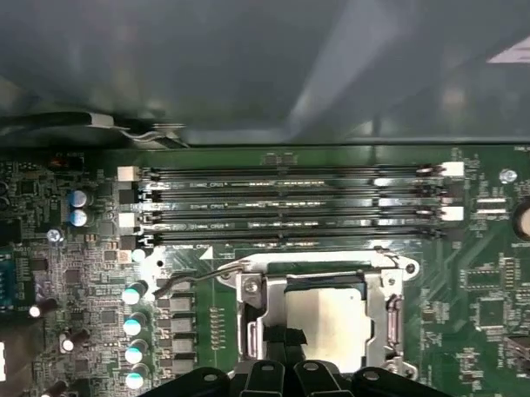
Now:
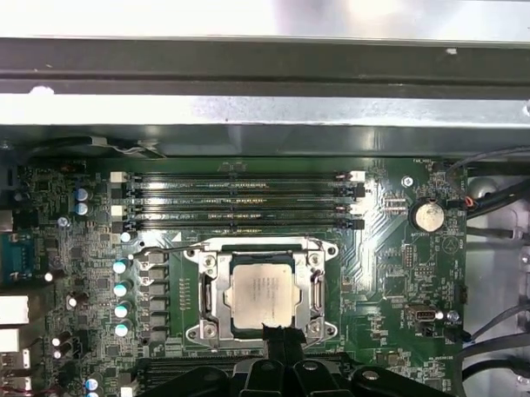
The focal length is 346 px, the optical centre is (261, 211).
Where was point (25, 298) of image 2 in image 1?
[0, 346]
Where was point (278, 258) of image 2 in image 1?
[344, 280]
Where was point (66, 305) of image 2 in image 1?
[60, 347]
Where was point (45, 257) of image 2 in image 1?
[31, 283]
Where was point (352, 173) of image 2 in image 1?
[444, 165]
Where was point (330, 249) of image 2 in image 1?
[409, 267]
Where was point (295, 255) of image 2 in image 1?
[367, 276]
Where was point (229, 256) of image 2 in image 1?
[278, 279]
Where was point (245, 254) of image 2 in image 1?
[300, 277]
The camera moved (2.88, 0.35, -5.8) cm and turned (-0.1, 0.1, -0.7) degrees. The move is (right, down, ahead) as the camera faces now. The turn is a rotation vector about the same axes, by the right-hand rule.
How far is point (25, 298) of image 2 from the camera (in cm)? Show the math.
In image 1: (0, 346)
Lens distortion: small
With the camera's turn undone = (0, 346) rotated by (0.1, -0.1, 0.7) degrees = (-2, 342)
Shift in y = 342 − 298 = 44 px
Pixels from centre = 342 − 211 = 131 px
Depth = (focal length × move down − pixels from centre × move ahead) ÷ shift = (346 × 0.35 − 131 × (-5.8)) ÷ 44 = (121.1 − (-759.8)) ÷ 44 = 880.9 ÷ 44 = 20.0 cm
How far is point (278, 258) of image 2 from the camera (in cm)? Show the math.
In image 1: (344, 280)
Lens distortion: small
With the camera's turn undone = (344, 280) rotated by (0.1, -0.1, 0.7) degrees = (342, 280)
Shift in x = 342 − 278 = 64 px
Pixels from centre = 342 − 261 = 81 px
Depth = (focal length × move right − pixels from centre × move ahead) ÷ shift = (346 × 2.88 − 81 × (-5.8)) ÷ 64 = (996.48 − (-469.8)) ÷ 64 = 1466.28 ÷ 64 = 22.9 cm
